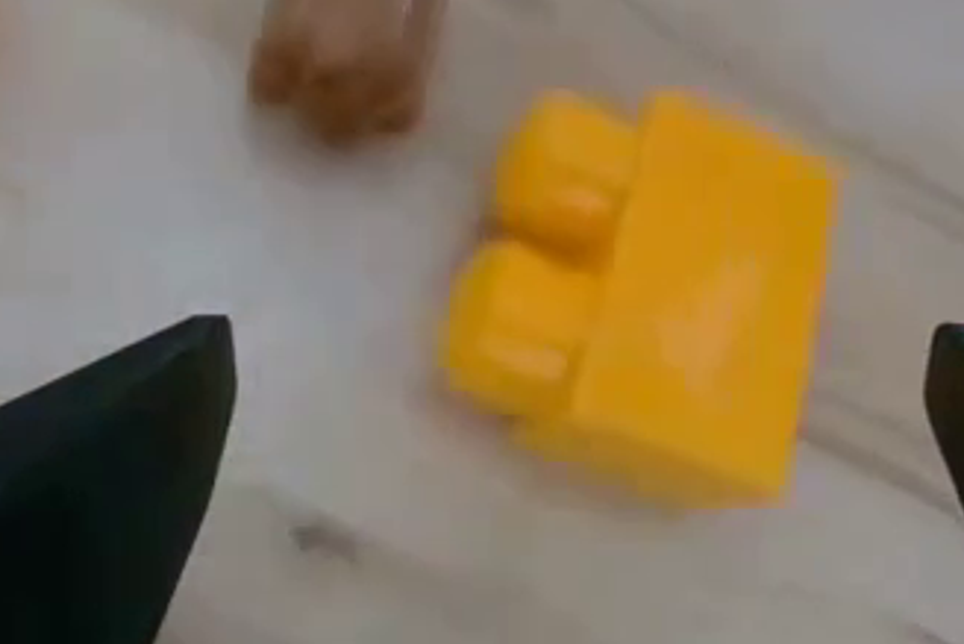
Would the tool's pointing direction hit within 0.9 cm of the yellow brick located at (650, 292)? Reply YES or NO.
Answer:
NO
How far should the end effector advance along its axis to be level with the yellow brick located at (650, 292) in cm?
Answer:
4.6 cm
